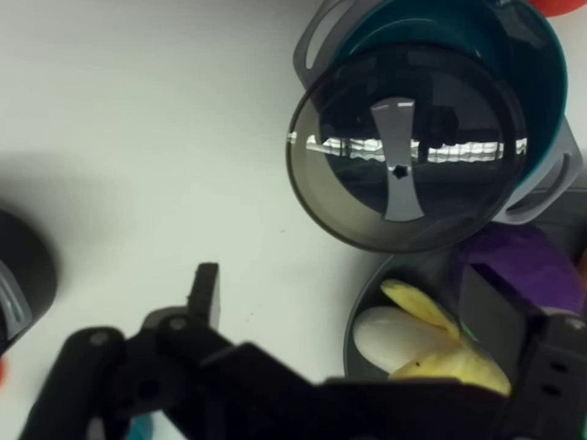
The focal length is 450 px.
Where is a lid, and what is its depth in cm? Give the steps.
Pixel: (408, 133)
Edge pixels: (287, 148), (525, 148)
Span in the image = 525 − 287 = 238 px
True span ≈ 11.1 cm
Distance = focal length × true span ÷ span in the image = 450 × 11.1 ÷ 238 = 21.0 cm
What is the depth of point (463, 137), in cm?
20.6
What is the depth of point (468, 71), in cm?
19.7
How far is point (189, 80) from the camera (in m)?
0.31
